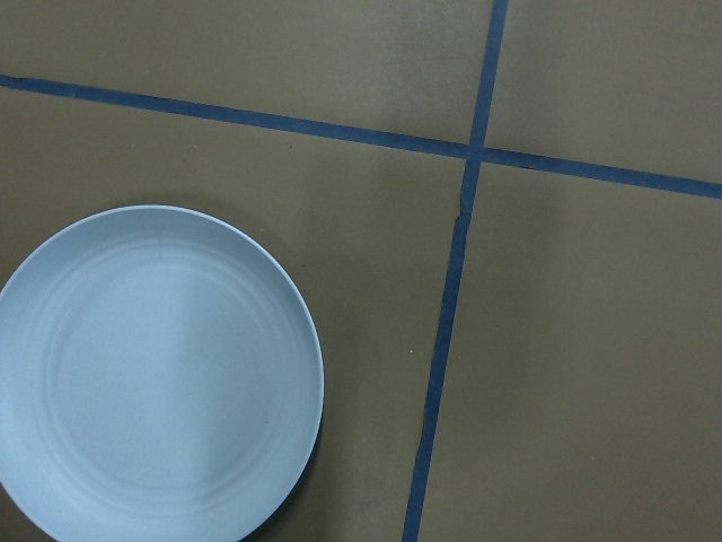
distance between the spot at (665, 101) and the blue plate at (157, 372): 39.2 cm.
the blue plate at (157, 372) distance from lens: 35.7 cm.
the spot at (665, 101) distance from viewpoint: 35.4 cm.
